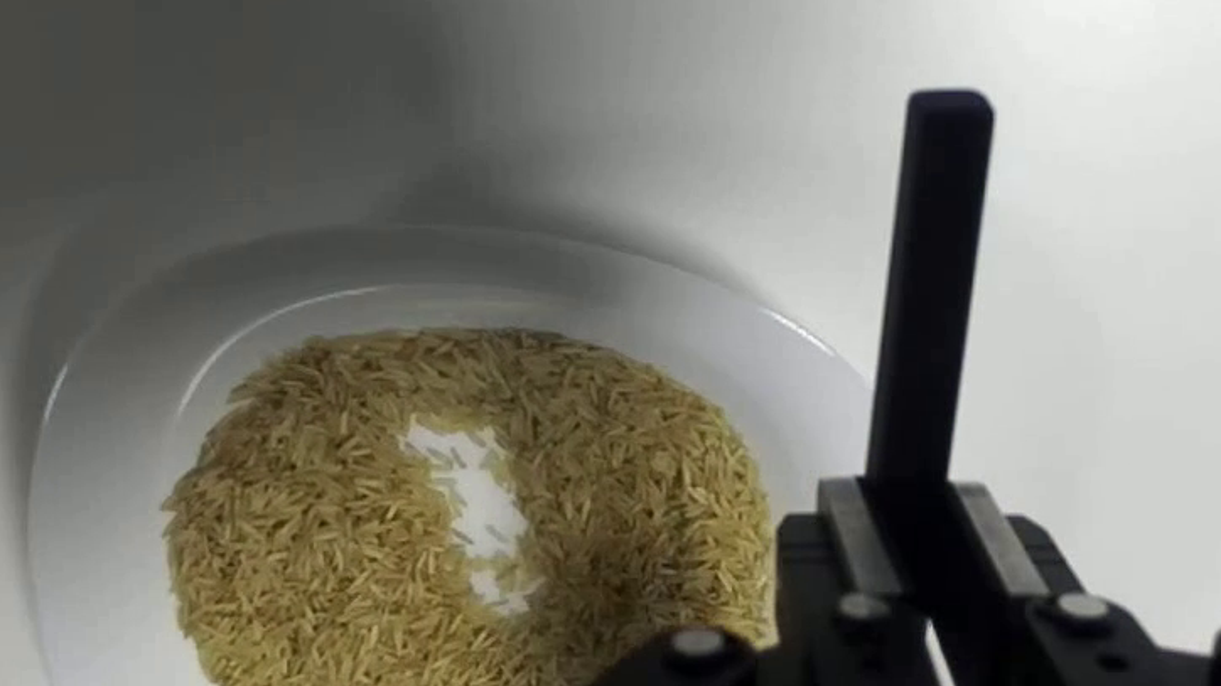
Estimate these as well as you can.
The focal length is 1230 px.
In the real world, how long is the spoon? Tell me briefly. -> 5.3 centimetres.
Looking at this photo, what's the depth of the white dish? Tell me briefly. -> Roughly 31.8 centimetres.
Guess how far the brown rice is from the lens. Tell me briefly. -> Around 32.5 centimetres.
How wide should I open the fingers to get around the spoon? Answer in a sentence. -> I'd say 1.1 centimetres.
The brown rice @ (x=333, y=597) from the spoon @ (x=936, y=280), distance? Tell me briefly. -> Somewhere around 21.9 centimetres.
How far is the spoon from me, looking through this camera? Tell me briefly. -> About 15.8 centimetres.
